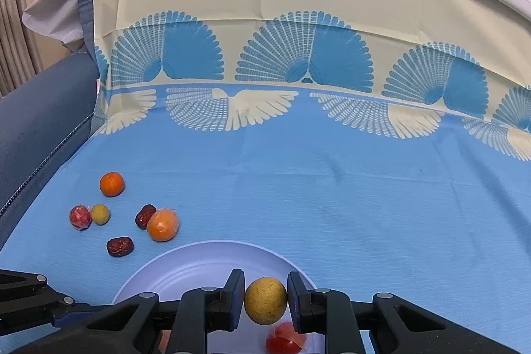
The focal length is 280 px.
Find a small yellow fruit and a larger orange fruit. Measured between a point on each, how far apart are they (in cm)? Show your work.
Small yellow fruit: pixel (265, 300), depth ≈ 12.7 cm
Larger orange fruit: pixel (112, 183), depth ≈ 35.4 cm
Difference across the image ≈ 23.1 cm
Depth difference = 35.4 - 12.7 = 22.7 cm
Total distance = √(difference across the image² + depth difference²) = √(23.1² + 22.7²) = 32.4 cm
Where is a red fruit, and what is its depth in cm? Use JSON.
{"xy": [80, 217], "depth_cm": 31.2}
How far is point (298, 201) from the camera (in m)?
0.344
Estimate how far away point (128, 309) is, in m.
0.079
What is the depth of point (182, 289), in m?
0.262
